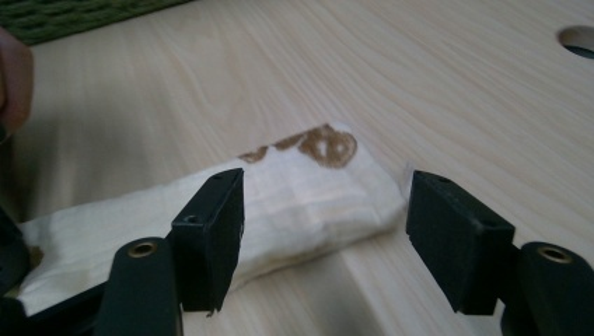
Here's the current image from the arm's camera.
**How much distance lies between the brown marking at (325, 144) and the cloth at (308, 195), point to point? Answer in cm.**
3.8 centimetres

**I'm trying to figure out if the spot at (34, 244) or the spot at (189, 58) is closer to the camera. Which?**
the spot at (34, 244)

**Estimate the camera's range to the cloth at (308, 195). Answer in cm.**
17.0 centimetres

**Between the brown marking at (325, 144) and the spot at (38, 287), which is nearer the lens?**
the spot at (38, 287)

